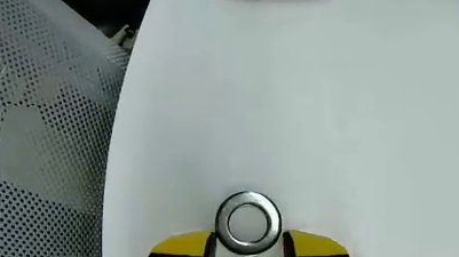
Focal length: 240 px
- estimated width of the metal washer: 3.5 centimetres
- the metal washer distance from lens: 12.9 centimetres
